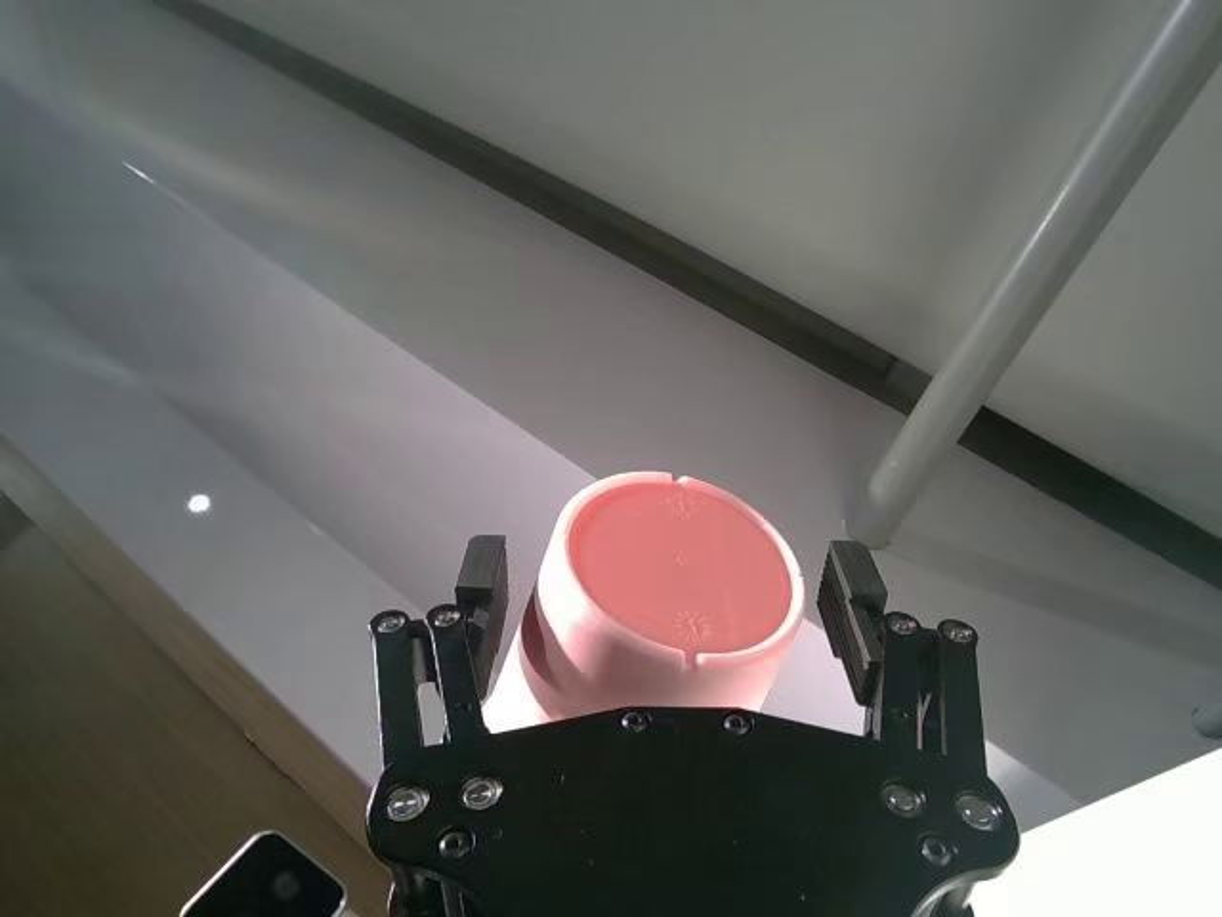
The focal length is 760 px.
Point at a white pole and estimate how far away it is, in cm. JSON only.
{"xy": [1177, 62], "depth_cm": 45.8}
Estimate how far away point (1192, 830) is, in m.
0.406
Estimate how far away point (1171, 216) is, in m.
0.666
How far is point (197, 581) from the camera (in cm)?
124.7
